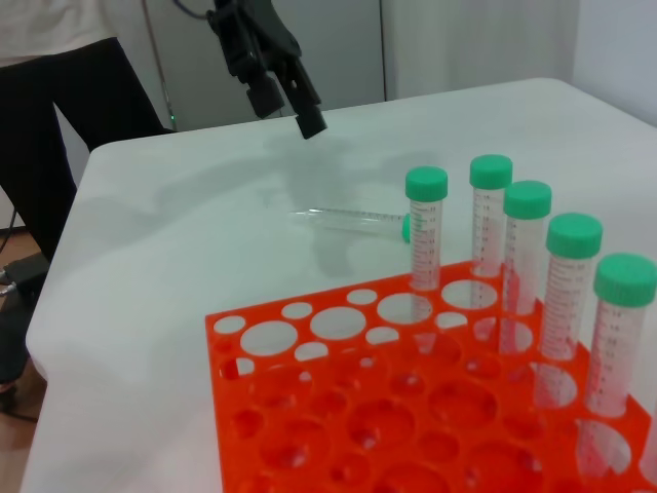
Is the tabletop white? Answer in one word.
Yes
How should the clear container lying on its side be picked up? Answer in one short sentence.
Grip it gently around the middle of its body so it doesn't roll away.
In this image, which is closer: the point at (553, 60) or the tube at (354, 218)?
The tube at (354, 218).
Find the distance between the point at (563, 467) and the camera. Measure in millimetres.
265 millimetres.
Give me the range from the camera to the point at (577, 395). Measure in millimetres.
279 millimetres.
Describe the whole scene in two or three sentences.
A red rack with round holes sits on a white table, with several clear, green-capped tubes standing along its far and right sides. Another capped tube lies on the table behind the rack. A black robotic gripper reaches in from the top, and someone in dark trousers is partly visible at the left.
